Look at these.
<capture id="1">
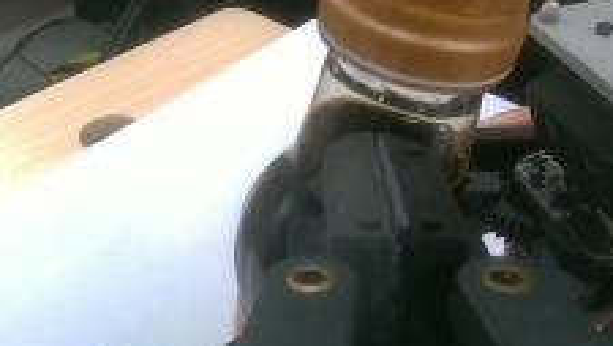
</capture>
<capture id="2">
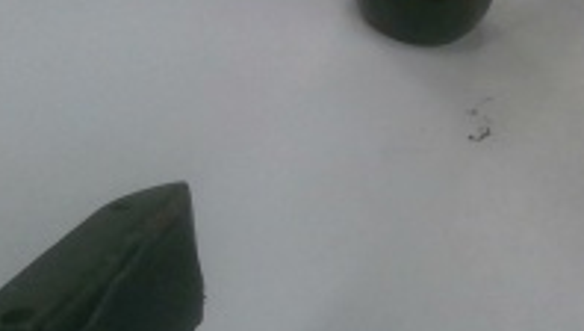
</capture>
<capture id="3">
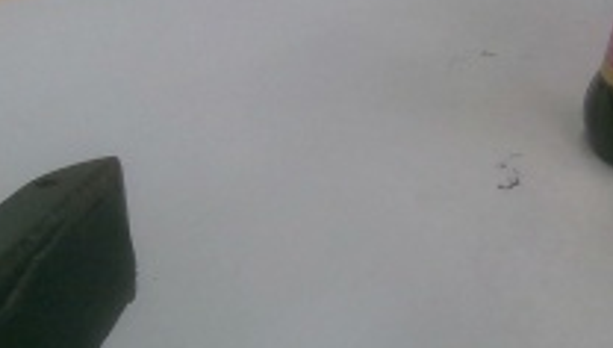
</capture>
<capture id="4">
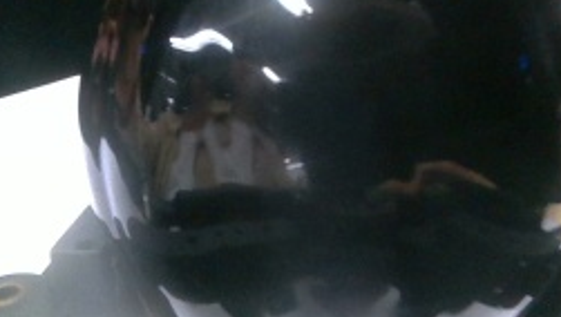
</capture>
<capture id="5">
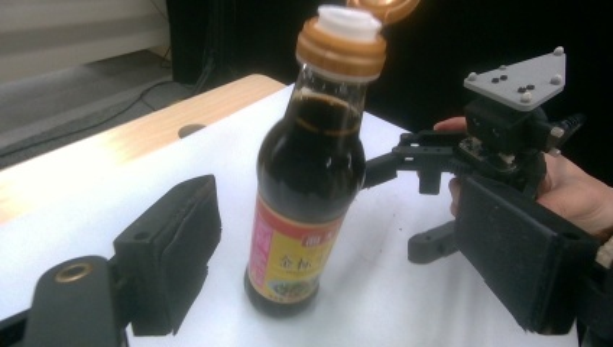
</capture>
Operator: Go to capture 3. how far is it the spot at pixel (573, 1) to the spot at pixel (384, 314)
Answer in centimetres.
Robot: 34.5 cm
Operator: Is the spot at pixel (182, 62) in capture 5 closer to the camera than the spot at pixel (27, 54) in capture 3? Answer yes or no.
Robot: no
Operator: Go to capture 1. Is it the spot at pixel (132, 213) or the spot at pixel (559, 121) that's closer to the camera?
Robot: the spot at pixel (559, 121)
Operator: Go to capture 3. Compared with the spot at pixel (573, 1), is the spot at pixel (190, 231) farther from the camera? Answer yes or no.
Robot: no
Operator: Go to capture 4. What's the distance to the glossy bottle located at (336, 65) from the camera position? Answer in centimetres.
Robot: 5.4 cm
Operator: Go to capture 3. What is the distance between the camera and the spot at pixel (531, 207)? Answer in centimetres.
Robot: 25.2 cm
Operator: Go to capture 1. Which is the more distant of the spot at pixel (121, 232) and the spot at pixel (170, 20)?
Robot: the spot at pixel (170, 20)
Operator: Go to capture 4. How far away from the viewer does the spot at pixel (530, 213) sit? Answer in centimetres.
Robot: 6.3 cm
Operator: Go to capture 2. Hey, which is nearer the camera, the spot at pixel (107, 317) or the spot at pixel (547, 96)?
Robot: the spot at pixel (107, 317)
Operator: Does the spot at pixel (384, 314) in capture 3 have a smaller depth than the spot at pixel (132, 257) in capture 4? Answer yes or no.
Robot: no
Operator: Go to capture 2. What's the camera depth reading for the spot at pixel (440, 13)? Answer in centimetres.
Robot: 26.7 cm
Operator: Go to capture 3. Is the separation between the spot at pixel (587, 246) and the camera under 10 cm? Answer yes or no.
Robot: no
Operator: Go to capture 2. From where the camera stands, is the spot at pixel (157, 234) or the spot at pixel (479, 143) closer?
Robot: the spot at pixel (157, 234)
